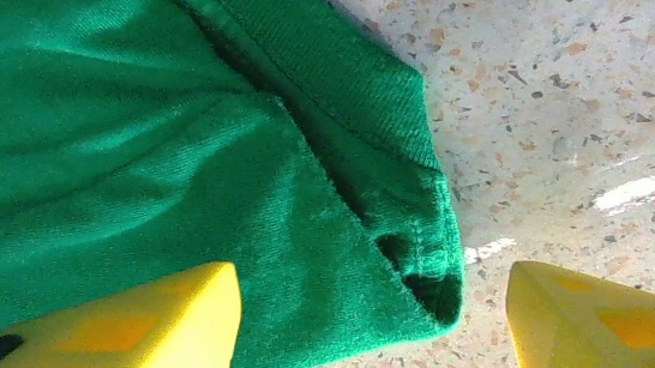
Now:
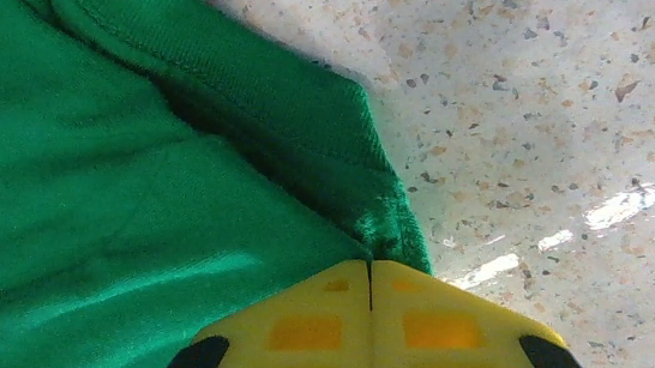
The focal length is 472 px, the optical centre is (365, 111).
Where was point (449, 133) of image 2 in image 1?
[593, 27]
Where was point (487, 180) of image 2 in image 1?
[630, 87]
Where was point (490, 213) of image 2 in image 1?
[626, 128]
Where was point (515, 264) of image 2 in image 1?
[646, 190]
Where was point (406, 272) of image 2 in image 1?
on the gripper
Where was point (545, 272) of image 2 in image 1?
out of view
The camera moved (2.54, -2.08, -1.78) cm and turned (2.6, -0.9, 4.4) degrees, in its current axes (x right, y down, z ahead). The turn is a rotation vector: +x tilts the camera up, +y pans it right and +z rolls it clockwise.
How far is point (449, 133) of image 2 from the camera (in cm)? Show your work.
Same point in image 1: (593, 27)
Lens distortion: small
Without the rotation = (593, 27) rotated by (-2.6, 0.9, -4.4) degrees = (594, 31)
Disparity in x = 594 - 449 = 145 px
Pixels from centre = 594 - 365 = 229 px
Depth = (focal length * move right - pixels from centre * move ahead) / disparity = (472 * 2.54 - 229 * (-1.78)) / 145 = (1198.88 - (-407.62)) / 145 = 1606.5 / 145 = 11.1 cm
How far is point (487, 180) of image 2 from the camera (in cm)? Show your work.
Same point in image 1: (630, 87)
Lens distortion: small
Without the rotation = (630, 87) rotated by (-2.6, 0.9, -4.4) degrees = (637, 88)
Disparity in x = 637 - 487 = 150 px
Pixels from centre = 637 - 365 = 272 px
Depth = (focal length * move right - pixels from centre * move ahead) / disparity = (472 * 2.54 - 272 * (-1.78)) / 150 = (1198.88 - (-484.16)) / 150 = 1683.04 / 150 = 11.2 cm
